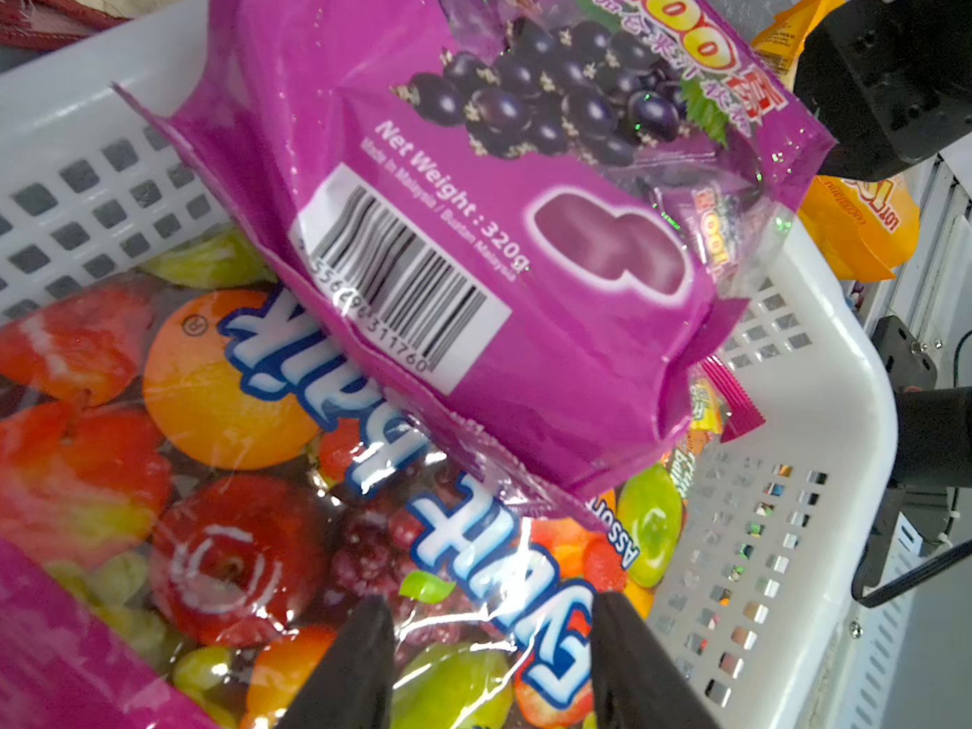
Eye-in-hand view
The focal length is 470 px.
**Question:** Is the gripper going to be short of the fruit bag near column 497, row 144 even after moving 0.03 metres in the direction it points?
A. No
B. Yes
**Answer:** B

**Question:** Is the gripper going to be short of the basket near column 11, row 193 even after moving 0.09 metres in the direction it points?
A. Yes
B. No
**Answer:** B

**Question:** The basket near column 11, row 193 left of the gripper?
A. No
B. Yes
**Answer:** B

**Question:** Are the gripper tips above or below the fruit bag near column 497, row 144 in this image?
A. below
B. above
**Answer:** A

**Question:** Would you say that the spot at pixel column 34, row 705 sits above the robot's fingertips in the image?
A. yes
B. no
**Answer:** B

